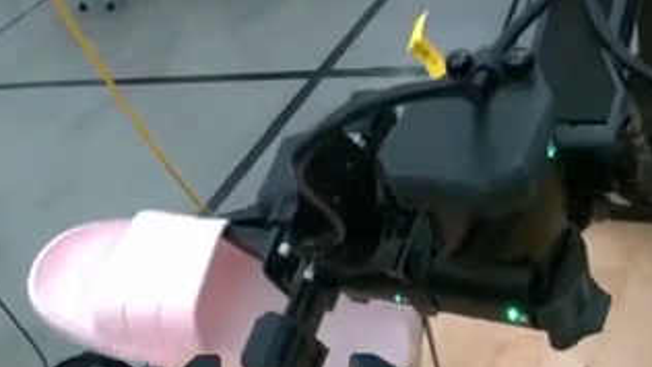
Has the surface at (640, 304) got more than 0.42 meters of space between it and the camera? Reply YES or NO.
YES

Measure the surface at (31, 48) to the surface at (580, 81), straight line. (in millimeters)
Best guess: 4540 millimeters.

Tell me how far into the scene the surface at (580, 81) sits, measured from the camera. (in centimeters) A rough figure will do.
Roughly 36 centimeters from the viewpoint.

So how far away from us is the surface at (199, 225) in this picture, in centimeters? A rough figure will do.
That's 43 centimeters.

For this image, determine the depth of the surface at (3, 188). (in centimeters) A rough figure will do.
The depth is 294 centimeters.

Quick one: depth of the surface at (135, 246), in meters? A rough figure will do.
About 0.43 meters.

